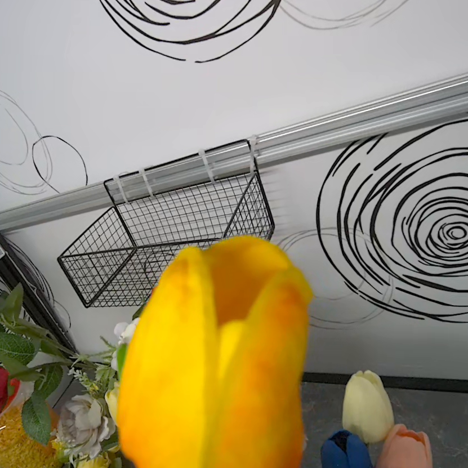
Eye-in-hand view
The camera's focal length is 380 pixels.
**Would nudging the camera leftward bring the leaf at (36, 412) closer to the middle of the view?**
Yes.

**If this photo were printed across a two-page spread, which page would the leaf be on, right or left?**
Left.

